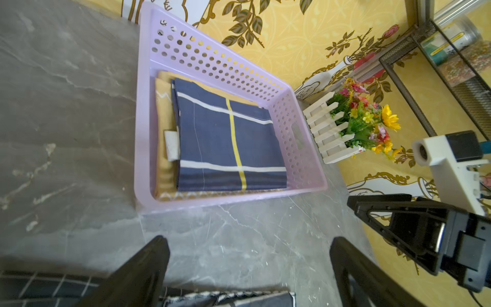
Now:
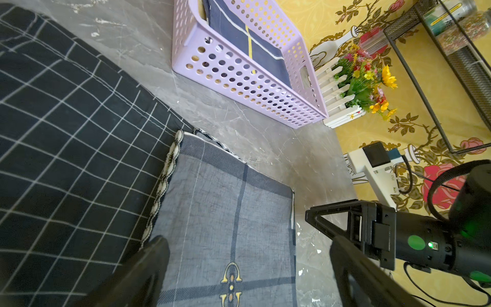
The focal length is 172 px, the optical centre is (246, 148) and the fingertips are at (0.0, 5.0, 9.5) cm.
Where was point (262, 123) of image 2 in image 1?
[253, 213]
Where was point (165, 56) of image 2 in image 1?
[128, 197]
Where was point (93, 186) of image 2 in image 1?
out of view
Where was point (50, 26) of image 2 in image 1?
out of view
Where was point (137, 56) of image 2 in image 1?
[91, 221]
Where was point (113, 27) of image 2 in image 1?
[58, 197]
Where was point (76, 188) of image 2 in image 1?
out of view
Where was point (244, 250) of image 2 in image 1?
out of view
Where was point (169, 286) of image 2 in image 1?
out of view
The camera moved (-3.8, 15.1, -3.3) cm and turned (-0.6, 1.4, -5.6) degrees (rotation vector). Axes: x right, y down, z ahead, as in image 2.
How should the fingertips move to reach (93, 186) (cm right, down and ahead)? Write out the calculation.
In image 1: out of view, so can't triangulate
Depth ≈ 12.8 cm
Right of the camera ≈ -11.4 cm
Down from the camera ≈ 2.6 cm
From the fingertips = (right, down, depth) − fingertips = (-11.4, 2.6, 12.8) − (0.0, 5.0, 9.5) = (-11.4, -2.4, 3.3) cm
Between the fingers? no
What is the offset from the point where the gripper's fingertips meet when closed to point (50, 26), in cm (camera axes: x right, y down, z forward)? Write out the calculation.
In image 1: out of view, so can't triangulate
Depth ≈ 12.9 cm
Right of the camera ≈ -14.8 cm
Down from the camera ≈ -8.7 cm
From the fingertips = (right, down, depth) − fingertips = (-14.8, -8.7, 12.9) − (0.0, 5.0, 9.5) = (-14.8, -13.7, 3.4) cm
Between the fingers? no
